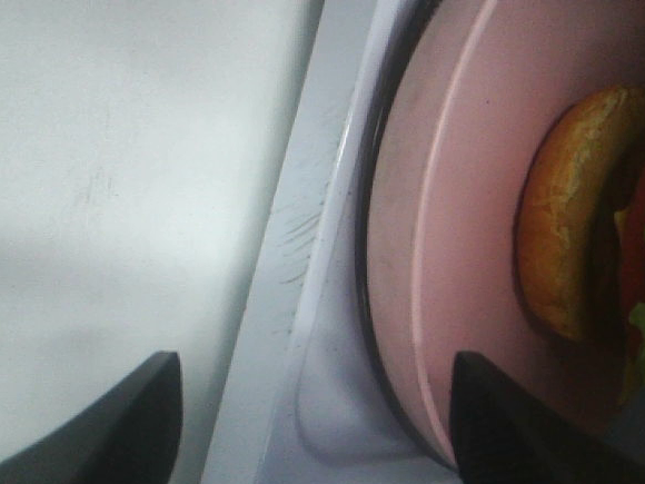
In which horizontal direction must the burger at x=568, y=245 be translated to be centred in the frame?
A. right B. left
B. left
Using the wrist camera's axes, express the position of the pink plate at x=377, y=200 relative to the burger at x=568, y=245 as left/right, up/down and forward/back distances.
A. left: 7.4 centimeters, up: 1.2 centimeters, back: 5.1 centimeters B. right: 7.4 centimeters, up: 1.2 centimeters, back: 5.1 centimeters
A. left: 7.4 centimeters, up: 1.2 centimeters, back: 5.1 centimeters
